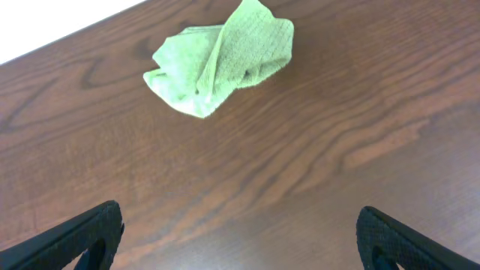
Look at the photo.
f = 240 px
What would it take, sideways and vertically, for the arm to point at the cloth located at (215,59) (centimeters)? Positive means right and down. (-2.7, -3.3)
The cloth: still ahead of the fingertips after they advance 10 cm in the direction they face? Return a boolean. true
